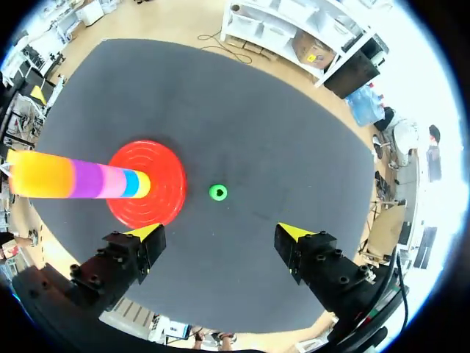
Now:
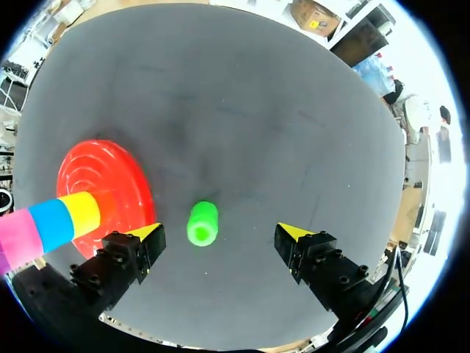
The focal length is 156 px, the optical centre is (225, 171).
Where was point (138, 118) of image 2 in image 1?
[183, 133]
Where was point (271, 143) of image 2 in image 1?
[258, 156]
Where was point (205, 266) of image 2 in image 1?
[214, 229]
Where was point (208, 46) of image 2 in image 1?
[227, 93]
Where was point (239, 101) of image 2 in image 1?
[242, 131]
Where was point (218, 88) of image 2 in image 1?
[231, 123]
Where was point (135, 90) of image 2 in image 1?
[181, 115]
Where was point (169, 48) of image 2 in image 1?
[202, 90]
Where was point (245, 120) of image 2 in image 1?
[245, 142]
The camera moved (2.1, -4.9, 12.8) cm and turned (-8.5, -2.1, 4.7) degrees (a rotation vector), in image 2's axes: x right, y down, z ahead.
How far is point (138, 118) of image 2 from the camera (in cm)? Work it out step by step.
Match in image 1: (183, 133)
Lens distortion: too large to triangulate
Depth by eye: about 15.4 cm
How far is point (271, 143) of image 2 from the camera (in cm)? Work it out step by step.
Match in image 1: (258, 156)
Lens distortion: small
With the camera's turn undone = (258, 156) rotated by (8.5, 2.1, -4.7) degrees = (263, 129)
Parallax in y = 129 - 143 = -14 px
Pixels from centre = 129 - 171 = -42 px
Depth = (focal length * move down - pixels from centre * move ahead) / parallax = (156 * (-4.9) - (-42) * 12.8) / (-14) = (-764.4 - (-537.6)) / (-14) = -226.8 / (-14) = 16.2 cm
